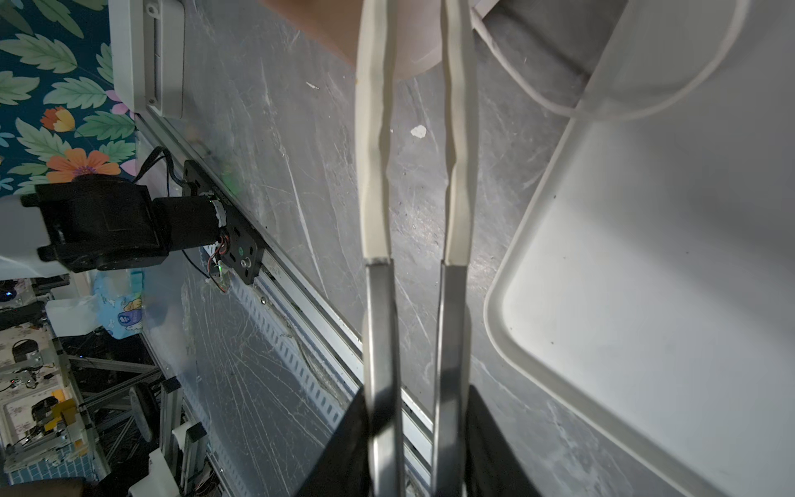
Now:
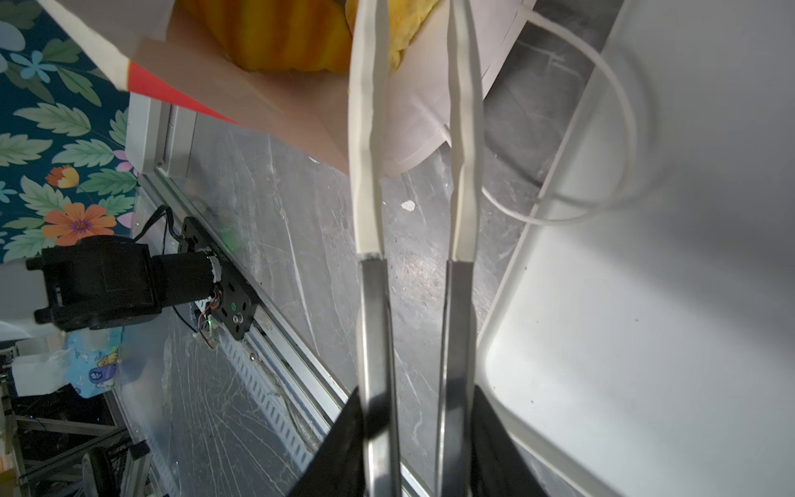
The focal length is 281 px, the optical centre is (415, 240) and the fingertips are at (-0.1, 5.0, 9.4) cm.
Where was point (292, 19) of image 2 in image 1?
out of view
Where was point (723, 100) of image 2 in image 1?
out of view
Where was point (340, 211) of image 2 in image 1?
[342, 144]
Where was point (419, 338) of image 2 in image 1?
[430, 279]
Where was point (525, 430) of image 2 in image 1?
[543, 371]
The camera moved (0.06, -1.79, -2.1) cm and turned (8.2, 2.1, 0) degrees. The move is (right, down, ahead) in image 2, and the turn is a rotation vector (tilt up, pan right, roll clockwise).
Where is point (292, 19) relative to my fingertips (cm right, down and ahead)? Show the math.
In image 1: out of view, so can't triangulate
Estimated depth ≈ 18.7 cm
Right of the camera ≈ -8.3 cm
Down from the camera ≈ -13.9 cm
Offset = (right, down, depth) - fingertips = (-8.3, -13.9, 18.7) - (-0.1, 5.0, 9.4) = (-8.2, -18.9, 9.3) cm
Between the fingers? no
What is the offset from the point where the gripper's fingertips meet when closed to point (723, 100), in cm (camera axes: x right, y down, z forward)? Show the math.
In image 1: out of view, so can't triangulate
Estimated depth ≈ 13.9 cm
Right of the camera ≈ 15.4 cm
Down from the camera ≈ -6.6 cm
Offset = (right, down, depth) - fingertips = (15.4, -6.6, 13.9) - (-0.1, 5.0, 9.4) = (15.5, -11.6, 4.5) cm
Between the fingers? no
